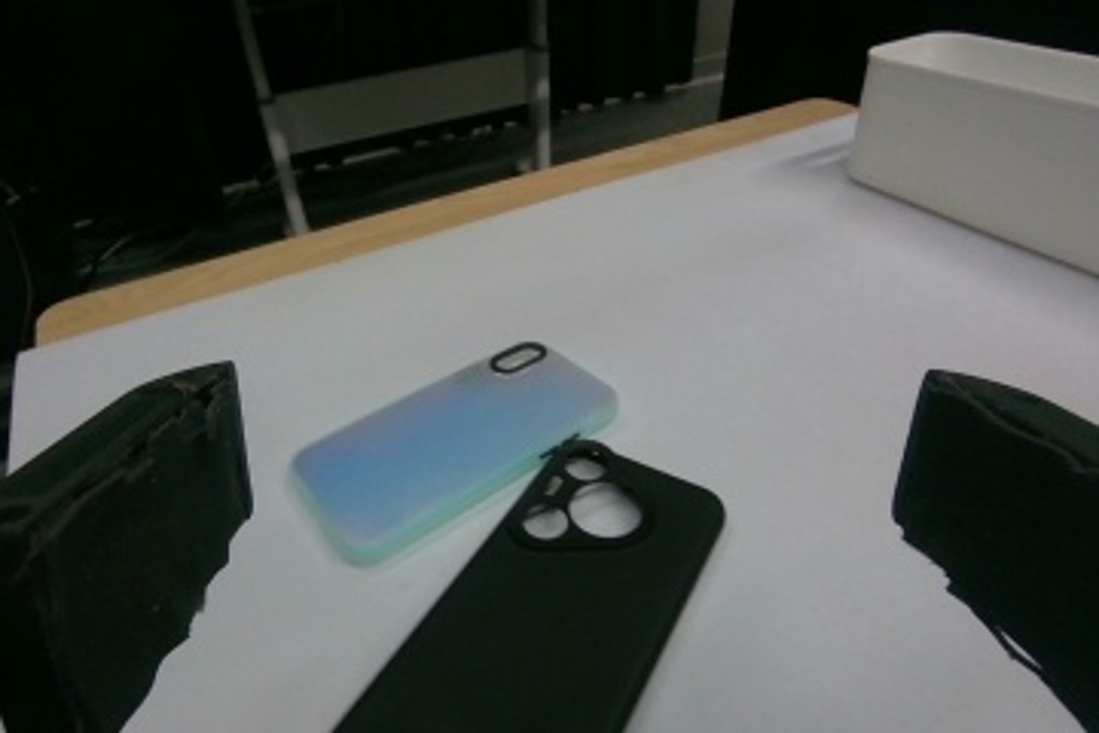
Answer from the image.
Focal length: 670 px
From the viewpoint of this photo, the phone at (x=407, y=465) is 29.3cm away.
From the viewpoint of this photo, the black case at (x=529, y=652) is 22.1cm away.
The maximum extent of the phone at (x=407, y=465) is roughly 14.4cm.
